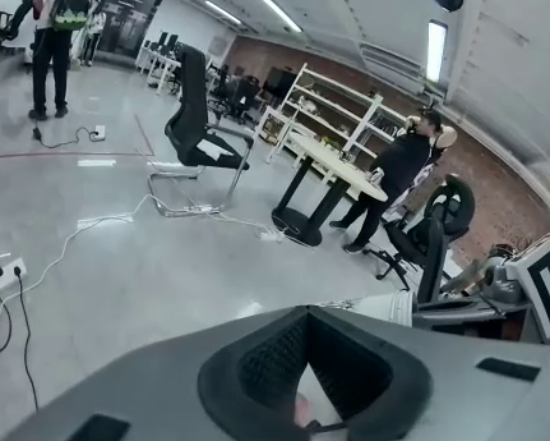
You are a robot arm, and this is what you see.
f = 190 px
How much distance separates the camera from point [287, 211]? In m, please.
1.966 m.

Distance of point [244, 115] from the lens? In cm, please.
The camera is 495.2 cm from point [244, 115].

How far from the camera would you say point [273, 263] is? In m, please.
1.313 m or so.

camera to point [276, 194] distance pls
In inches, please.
It's roughly 86.5 in from the lens.

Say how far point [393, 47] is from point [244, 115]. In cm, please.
I'd say 396.7 cm.

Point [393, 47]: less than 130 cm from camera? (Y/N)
N.

